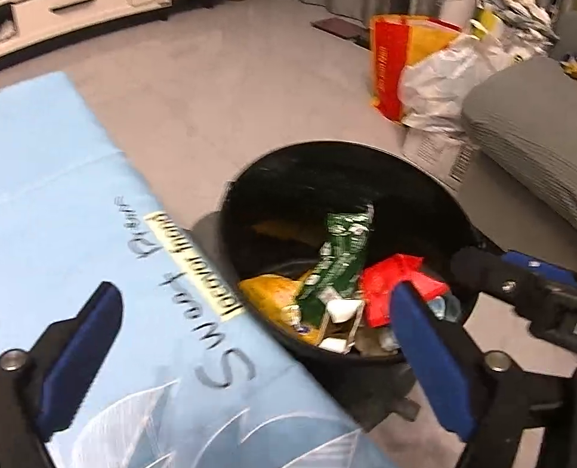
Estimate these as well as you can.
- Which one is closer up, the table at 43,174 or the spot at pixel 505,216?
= table at 43,174
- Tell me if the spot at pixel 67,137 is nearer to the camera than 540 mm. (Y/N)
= Y
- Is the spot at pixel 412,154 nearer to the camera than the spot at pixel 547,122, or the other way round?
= spot at pixel 547,122
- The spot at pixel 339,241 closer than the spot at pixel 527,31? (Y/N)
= Y
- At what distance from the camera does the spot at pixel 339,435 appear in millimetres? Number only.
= 190
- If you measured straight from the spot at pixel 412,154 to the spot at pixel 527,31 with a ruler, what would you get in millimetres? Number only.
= 593
